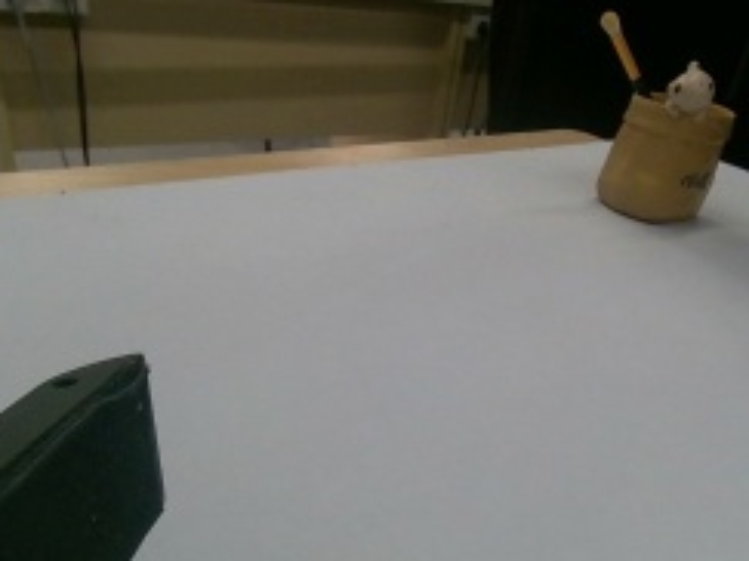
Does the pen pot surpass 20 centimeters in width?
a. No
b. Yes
a. No
